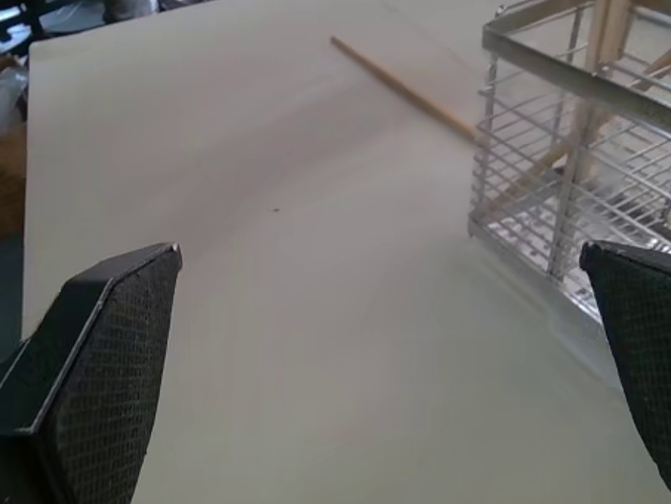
What is the true 3D distance from pixel (x=642, y=359) to pixel (x=662, y=316)? 0.8 centimetres
Which one is closer to the lens, pixel (x=393, y=103) or pixel (x=455, y=260), in this image? pixel (x=455, y=260)
depth from camera for pixel (x=627, y=105) 21.6 centimetres
Need to know the nearer one: pixel (x=98, y=337) or pixel (x=642, y=359). pixel (x=98, y=337)
